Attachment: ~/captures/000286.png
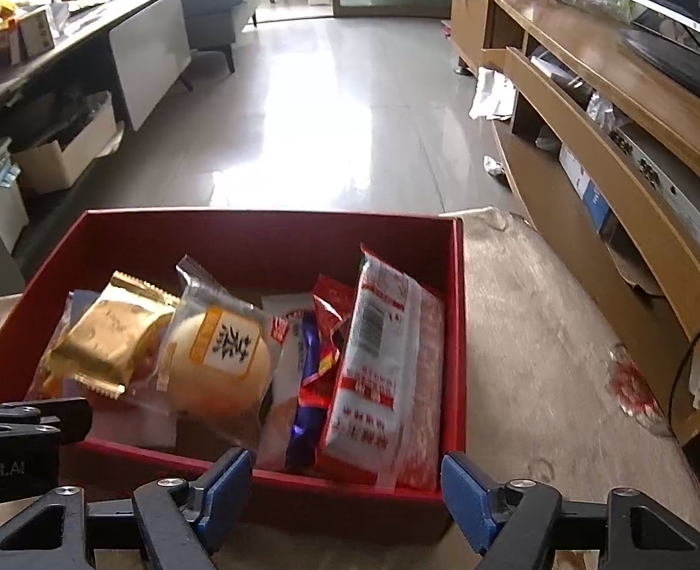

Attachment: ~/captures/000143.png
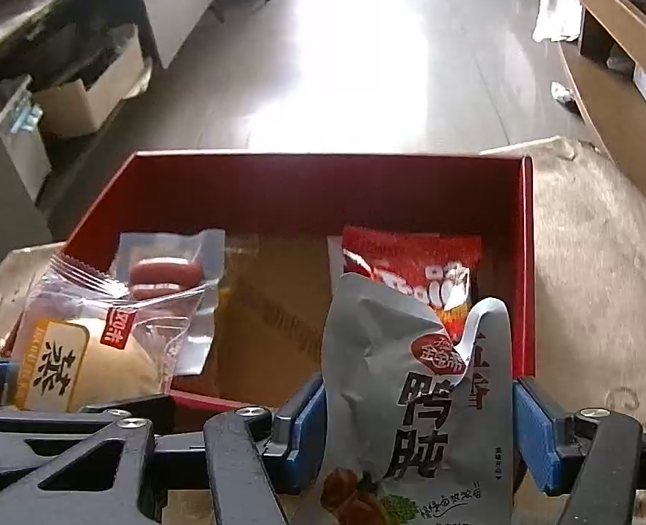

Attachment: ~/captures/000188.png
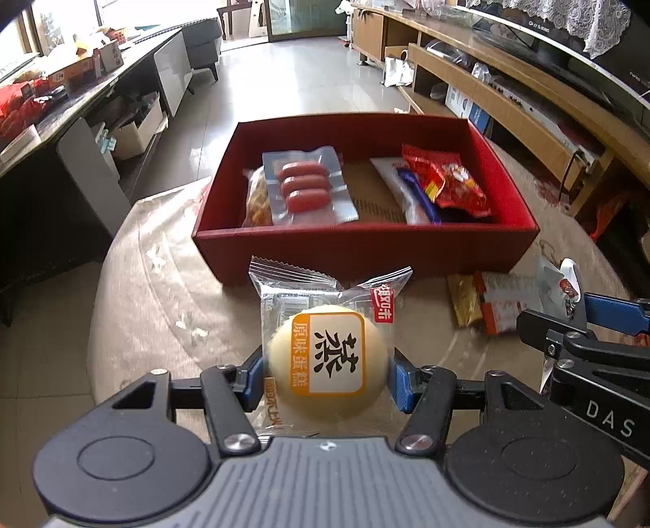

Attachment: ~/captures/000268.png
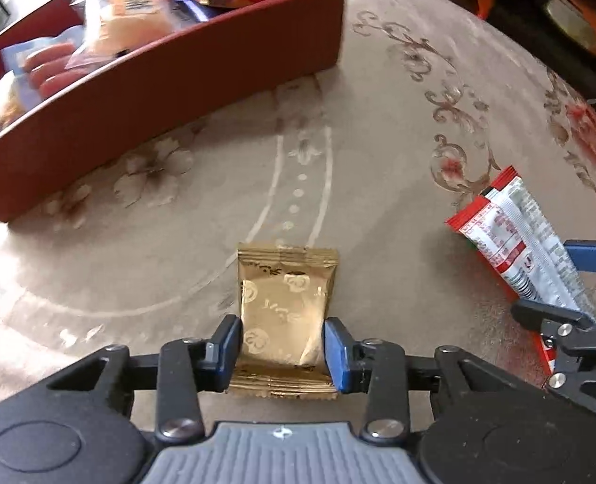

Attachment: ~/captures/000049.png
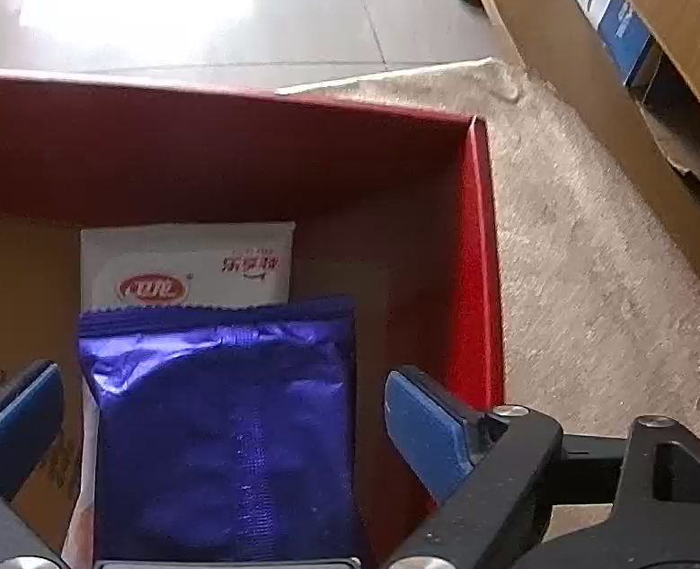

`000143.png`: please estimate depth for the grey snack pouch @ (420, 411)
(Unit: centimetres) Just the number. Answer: 13
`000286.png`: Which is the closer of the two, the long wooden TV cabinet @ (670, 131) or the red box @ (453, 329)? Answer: red box
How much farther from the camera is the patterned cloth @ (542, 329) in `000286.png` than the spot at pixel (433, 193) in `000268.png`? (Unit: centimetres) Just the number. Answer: 12
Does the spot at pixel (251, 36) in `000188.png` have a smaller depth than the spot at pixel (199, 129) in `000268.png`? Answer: No
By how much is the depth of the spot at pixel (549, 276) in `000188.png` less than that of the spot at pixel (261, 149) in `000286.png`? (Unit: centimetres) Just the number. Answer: 97
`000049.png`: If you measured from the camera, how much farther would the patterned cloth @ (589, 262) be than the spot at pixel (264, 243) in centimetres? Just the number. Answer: 4
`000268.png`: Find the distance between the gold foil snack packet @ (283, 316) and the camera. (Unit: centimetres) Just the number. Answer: 15
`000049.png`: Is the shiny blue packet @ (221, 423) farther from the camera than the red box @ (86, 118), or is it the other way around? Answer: red box
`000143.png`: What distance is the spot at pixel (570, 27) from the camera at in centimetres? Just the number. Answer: 87
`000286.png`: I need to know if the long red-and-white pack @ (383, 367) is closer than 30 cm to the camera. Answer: Yes
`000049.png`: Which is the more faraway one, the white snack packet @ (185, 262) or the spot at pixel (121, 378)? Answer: white snack packet @ (185, 262)
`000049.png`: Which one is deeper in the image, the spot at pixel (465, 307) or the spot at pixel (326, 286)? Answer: spot at pixel (326, 286)
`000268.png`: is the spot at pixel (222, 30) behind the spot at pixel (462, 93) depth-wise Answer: No
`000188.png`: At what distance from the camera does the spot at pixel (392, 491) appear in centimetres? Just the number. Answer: 5
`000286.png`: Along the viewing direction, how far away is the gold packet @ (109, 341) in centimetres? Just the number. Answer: 22
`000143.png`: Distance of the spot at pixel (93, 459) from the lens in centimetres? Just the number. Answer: 8
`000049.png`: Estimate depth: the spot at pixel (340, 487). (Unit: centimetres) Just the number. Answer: 16
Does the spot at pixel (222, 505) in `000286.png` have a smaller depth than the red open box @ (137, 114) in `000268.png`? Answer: Yes
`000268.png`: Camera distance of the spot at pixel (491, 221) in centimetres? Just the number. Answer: 16
